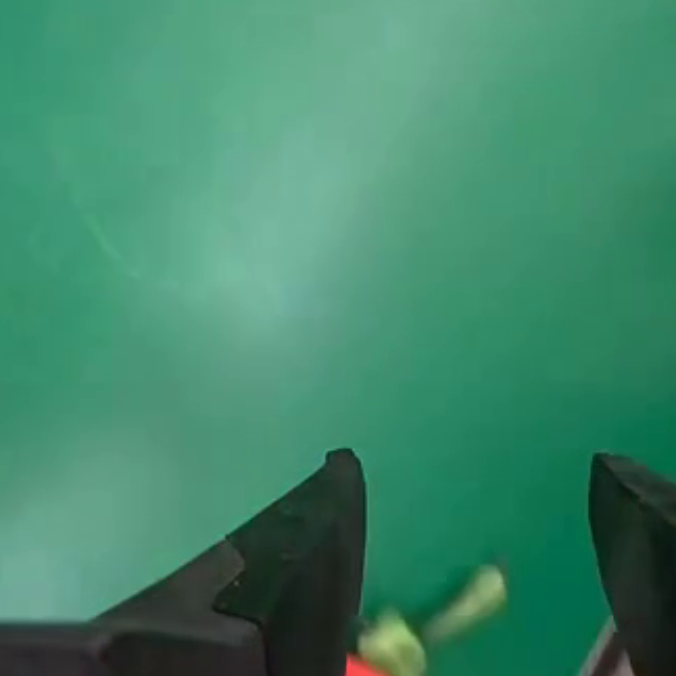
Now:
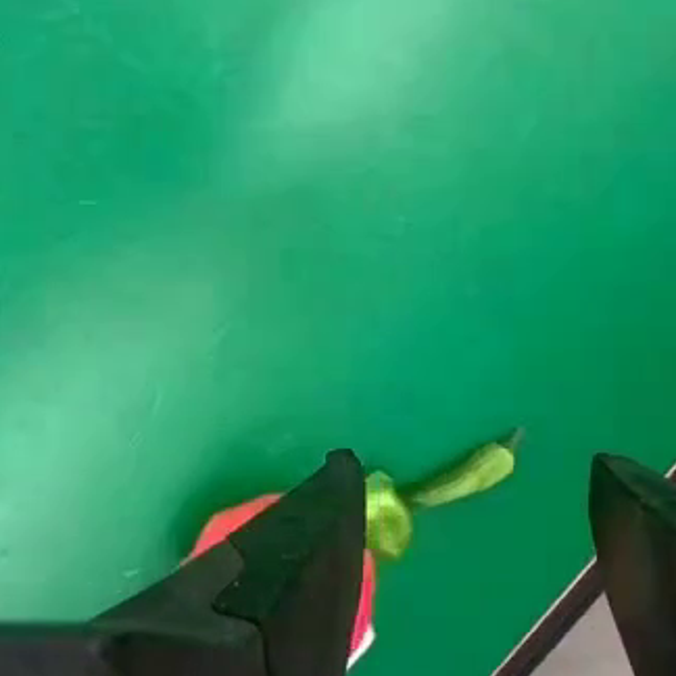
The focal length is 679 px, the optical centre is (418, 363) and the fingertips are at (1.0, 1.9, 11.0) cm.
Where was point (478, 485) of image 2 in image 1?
[479, 610]
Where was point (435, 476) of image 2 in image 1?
[438, 604]
